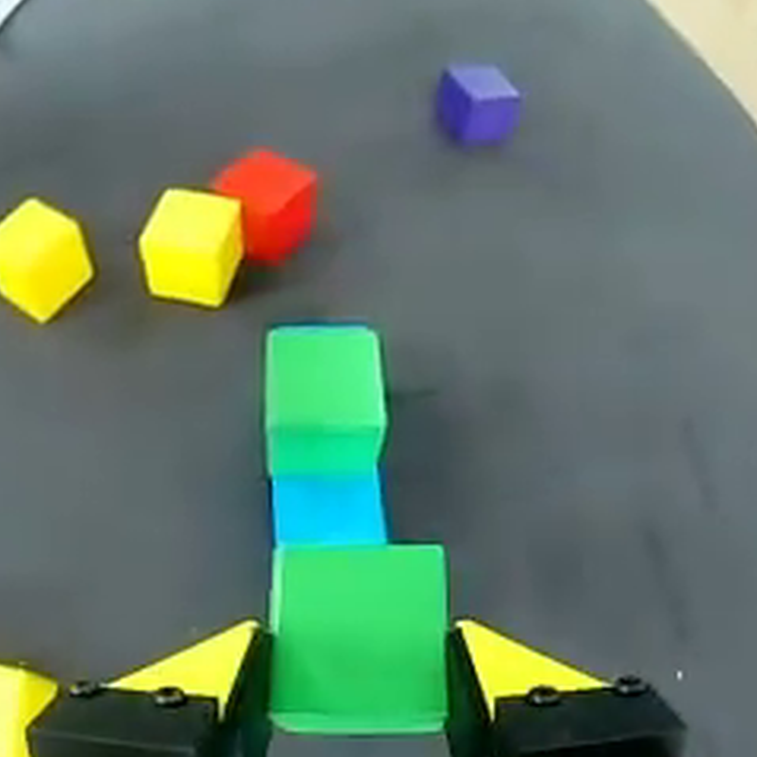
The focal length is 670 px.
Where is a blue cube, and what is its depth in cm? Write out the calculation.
Position in the image: (321, 508)
Edges: (273, 509), (381, 509)
Size in pixels = 381 − 273 = 108 px
True size ≈ 3.0 cm
Distance = focal length × true size / size in pixels = 670 × 3.0 / 108 = 18.6 cm
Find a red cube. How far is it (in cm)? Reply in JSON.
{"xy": [273, 188], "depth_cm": 25.0}
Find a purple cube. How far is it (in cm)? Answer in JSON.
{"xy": [476, 96], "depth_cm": 30.3}
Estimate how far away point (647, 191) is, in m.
0.33
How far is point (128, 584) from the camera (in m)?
0.19
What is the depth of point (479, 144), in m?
0.33
